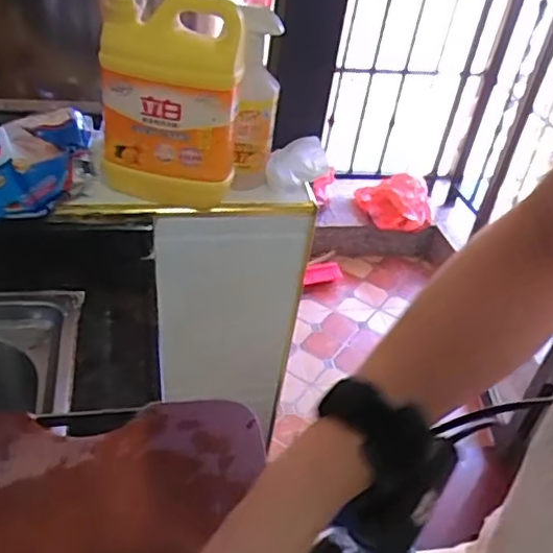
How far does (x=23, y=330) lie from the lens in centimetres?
64.4

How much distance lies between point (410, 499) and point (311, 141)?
56.1cm

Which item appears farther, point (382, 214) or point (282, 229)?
point (382, 214)

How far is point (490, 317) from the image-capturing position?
322 mm

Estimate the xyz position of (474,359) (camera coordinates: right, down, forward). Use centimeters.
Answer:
(9.9, 4.2, 32.2)

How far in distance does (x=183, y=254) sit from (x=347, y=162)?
158.6cm

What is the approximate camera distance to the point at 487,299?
0.325m

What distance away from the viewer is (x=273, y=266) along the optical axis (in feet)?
2.606

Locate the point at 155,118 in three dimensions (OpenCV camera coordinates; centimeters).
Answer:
(-12.8, -16.8, 64.8)

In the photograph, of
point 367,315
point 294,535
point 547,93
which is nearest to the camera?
point 294,535

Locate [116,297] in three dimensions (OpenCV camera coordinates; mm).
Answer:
(-181, 24, 694)

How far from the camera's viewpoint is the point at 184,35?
62.2cm

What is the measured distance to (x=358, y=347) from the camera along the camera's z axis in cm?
190.4

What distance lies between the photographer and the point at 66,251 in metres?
0.688

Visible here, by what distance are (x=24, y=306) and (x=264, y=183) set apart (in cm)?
31.9

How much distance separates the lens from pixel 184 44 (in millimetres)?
611

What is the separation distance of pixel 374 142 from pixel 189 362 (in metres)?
1.601

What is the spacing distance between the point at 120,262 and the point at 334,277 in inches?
58.69

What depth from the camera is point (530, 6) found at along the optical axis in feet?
6.729

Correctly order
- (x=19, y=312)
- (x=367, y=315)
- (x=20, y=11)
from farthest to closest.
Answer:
(x=367, y=315) > (x=20, y=11) > (x=19, y=312)

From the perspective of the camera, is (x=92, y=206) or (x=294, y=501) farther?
(x=92, y=206)

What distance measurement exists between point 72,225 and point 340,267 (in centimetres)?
156.5

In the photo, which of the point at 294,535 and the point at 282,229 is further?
the point at 282,229
